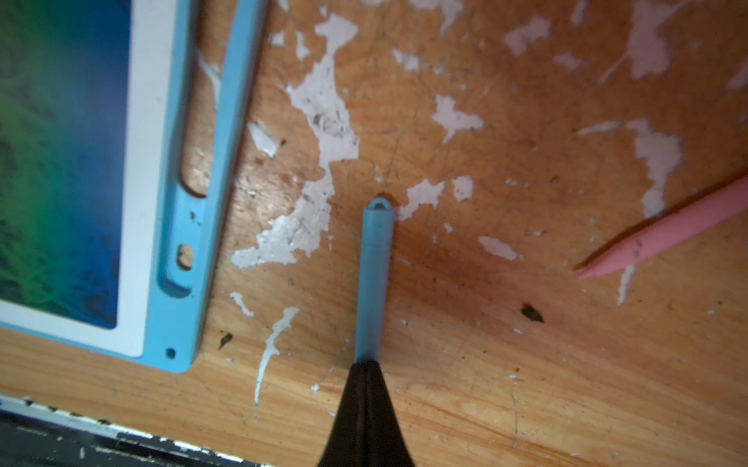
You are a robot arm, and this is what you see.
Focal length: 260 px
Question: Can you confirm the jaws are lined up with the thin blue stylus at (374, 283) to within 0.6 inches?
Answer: nope

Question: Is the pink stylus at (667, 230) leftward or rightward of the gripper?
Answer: right

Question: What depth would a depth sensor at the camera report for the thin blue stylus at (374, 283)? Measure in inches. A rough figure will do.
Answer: around 3 inches

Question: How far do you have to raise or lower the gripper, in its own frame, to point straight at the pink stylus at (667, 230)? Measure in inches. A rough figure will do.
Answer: up by 2 inches

